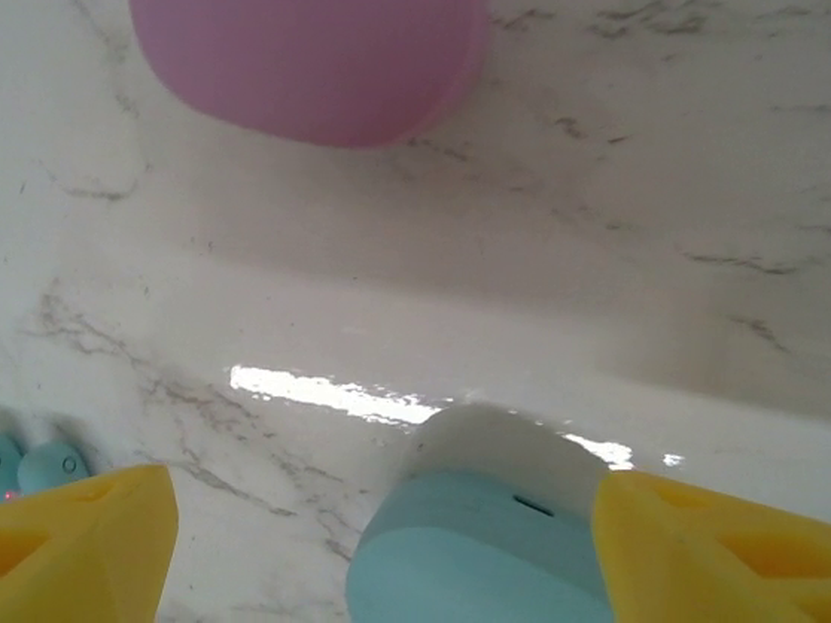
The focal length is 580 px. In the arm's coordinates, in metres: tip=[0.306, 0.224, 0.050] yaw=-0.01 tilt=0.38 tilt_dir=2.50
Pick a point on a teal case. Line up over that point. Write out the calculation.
Teal case: pixel (493, 541)
Where the gripper would land: (437, 395)
Offset right in the image ≈ 0.015 m
Offset up in the image ≈ -0.020 m
Image right, in the arm's axes = (cos(yaw), sin(yaw)) = (cos(-0.01), sin(-0.01)) = (1.000, -0.010)
Image up, in the arm's axes = (-sin(yaw), cos(yaw)) = (0.010, 1.000)
Move = offset right × image right + offset up × image up = 0.015 × (1.000, -0.010) + (-0.020) × (0.010, 1.000) = (0.015, -0.020) m
New position = tip + move = (0.306, 0.224) + (0.015, -0.020) = (0.321, 0.204) m
Length of the move = √(0.015² + (-0.020)²) = 0.025 m
Lined up before moving (within 0.02 m)? 0.025 ≥ 0.02, so no
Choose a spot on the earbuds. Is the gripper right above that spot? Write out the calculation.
Earbuds: pixel (21, 464)
Where the gripper would land: (437, 395)
Offset right in the image ≈ -0.111 m
Offset up in the image ≈ -0.031 m
Image right, in the arm's axes = (cos(yaw), sin(yaw)) = (cos(-0.01), sin(-0.01)) = (1.000, -0.010)
Image up, in the arm's axes = (-sin(yaw), cos(yaw)) = (0.010, 1.000)
Move = offset right × image right + offset up × image up = -0.111 × (1.000, -0.010) + (-0.031) × (0.010, 1.000) = (-0.111, -0.030) m
New position = tip + move = (0.306, 0.224) + (-0.111, -0.030) = (0.195, 0.194) m
Length of the move = √((-0.111)² + (-0.030)²) = 0.115 m
Lined up (within 0.02 m)? 0.115 ≥ 0.02, so no
